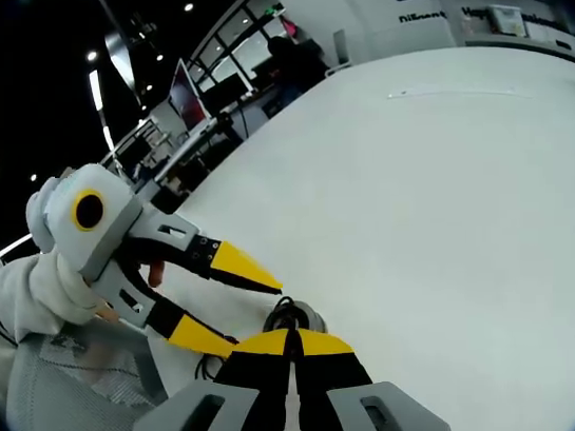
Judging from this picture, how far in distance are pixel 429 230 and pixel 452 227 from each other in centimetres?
1.9

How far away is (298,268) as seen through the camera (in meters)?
0.194

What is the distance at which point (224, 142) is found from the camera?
246.2cm

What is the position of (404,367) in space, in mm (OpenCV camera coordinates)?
(66, 87, 92)

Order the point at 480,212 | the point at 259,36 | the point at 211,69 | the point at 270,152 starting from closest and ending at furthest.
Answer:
the point at 480,212 → the point at 270,152 → the point at 259,36 → the point at 211,69

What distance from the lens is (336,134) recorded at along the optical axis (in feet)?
1.175

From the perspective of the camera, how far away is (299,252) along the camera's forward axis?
8.18 inches

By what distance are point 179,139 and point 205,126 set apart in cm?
517.1

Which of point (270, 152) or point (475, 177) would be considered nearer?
point (475, 177)

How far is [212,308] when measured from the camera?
214 mm

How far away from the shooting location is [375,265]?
6.10 inches

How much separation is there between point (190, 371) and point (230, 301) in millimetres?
87

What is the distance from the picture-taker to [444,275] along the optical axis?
0.383 ft

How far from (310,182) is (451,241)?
19.0 cm

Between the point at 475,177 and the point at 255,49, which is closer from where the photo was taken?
the point at 475,177

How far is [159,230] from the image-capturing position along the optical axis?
5.94 inches

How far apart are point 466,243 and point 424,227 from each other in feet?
0.127

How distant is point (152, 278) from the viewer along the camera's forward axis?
0.176 meters

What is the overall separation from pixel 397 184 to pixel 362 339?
0.485ft

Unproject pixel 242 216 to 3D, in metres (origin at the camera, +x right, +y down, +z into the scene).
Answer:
(-0.066, 0.002, 0.320)

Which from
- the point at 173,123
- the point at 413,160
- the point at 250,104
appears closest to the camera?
the point at 413,160

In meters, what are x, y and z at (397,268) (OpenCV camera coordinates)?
(0.078, 0.037, 0.142)

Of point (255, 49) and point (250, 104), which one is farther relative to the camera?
point (255, 49)
